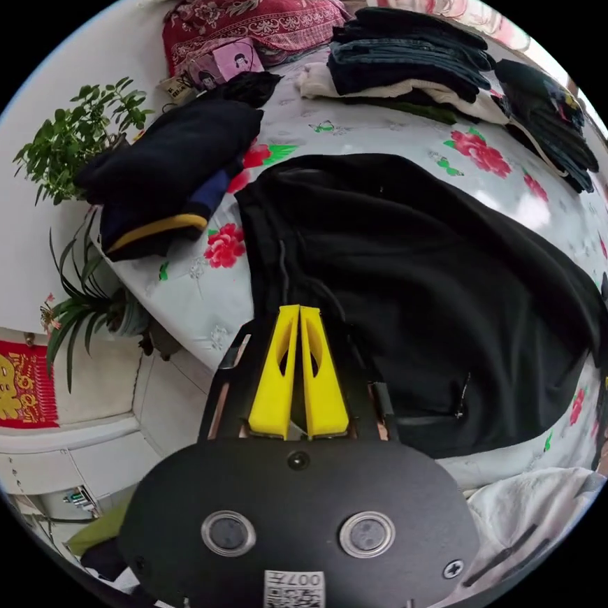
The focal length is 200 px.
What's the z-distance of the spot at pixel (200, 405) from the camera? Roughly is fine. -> ~101 cm.
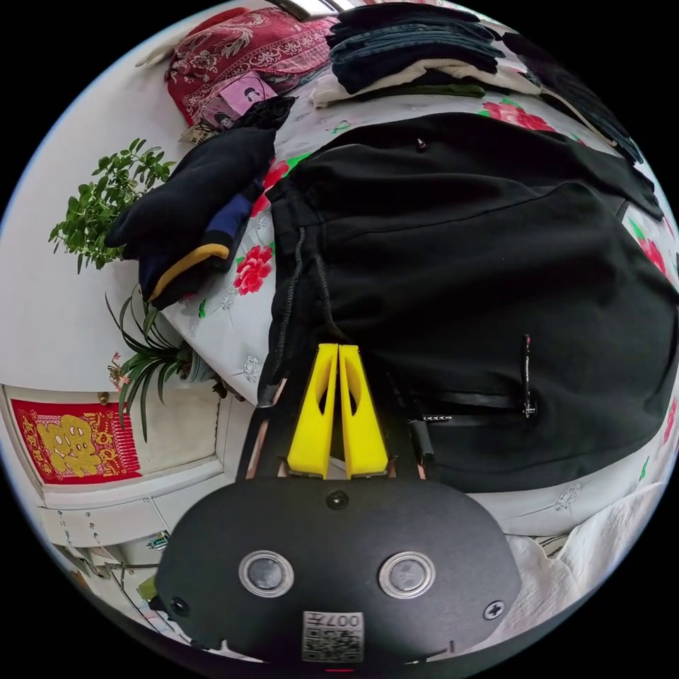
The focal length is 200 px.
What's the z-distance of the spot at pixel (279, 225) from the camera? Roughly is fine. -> ~20 cm.
